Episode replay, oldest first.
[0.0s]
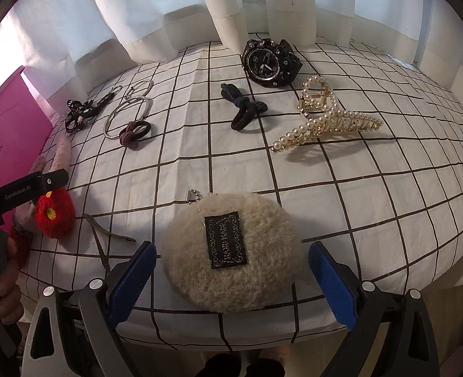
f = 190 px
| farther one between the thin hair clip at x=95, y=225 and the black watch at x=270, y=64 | black watch |
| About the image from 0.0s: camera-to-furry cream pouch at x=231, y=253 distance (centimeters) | 8.1 |
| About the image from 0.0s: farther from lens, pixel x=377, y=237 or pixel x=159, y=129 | pixel x=159, y=129 |
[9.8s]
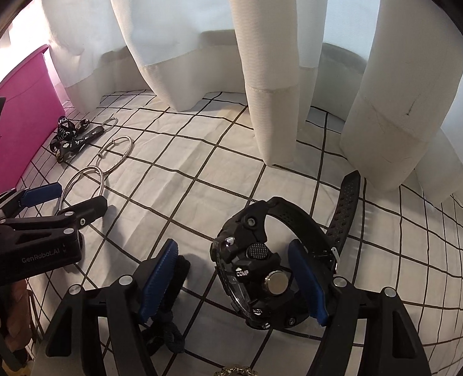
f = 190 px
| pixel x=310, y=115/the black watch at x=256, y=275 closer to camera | black watch at x=256, y=275 |
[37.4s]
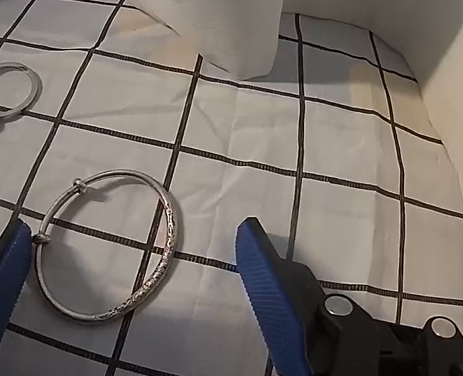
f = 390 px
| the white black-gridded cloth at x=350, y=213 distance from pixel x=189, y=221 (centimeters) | 6.0 |
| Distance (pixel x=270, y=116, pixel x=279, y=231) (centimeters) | 4.8 |
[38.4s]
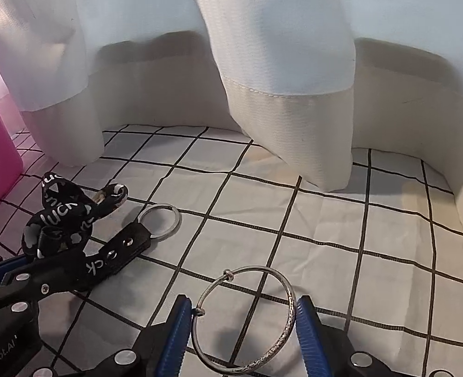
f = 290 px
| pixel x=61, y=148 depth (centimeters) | 23.3 |
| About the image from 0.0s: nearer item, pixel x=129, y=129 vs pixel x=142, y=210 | pixel x=142, y=210 |
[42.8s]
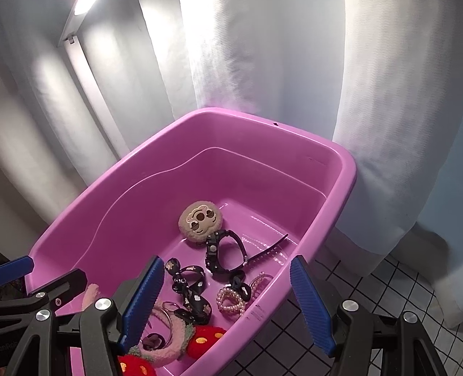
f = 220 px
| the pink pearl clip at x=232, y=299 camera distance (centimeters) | 27.9 |
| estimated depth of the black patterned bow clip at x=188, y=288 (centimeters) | 29.3 |
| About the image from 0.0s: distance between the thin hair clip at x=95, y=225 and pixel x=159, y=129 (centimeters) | 11.2 |
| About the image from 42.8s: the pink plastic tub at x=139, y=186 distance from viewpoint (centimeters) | 29.7 |
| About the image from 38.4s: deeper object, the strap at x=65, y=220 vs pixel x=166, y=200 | pixel x=166, y=200 |
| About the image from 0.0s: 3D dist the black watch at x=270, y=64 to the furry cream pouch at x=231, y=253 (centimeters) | 18.7 |
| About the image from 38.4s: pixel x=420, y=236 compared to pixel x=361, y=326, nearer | pixel x=361, y=326 |
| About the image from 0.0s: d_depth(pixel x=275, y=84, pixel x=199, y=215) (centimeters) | 9.2 |
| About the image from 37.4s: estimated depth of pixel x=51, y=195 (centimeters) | 12.2 |
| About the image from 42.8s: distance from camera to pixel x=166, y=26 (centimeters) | 28.8 |
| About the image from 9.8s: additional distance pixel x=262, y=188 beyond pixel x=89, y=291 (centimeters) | 8.3 |
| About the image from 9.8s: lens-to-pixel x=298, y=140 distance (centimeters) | 17.2 |
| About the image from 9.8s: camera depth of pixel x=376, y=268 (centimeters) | 10.2 |
